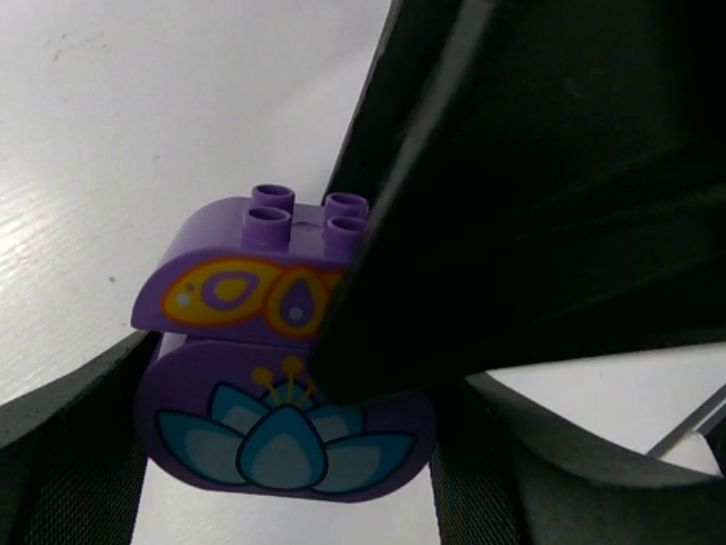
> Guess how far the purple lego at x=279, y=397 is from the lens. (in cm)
11.2 centimeters.
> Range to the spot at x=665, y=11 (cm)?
7.3 centimeters.
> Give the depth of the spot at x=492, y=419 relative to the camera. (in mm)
92 millimeters.
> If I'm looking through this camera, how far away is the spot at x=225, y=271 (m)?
0.104 meters.
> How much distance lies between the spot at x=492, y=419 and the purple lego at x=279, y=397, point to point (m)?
0.041 meters.
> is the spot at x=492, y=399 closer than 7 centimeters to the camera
No.
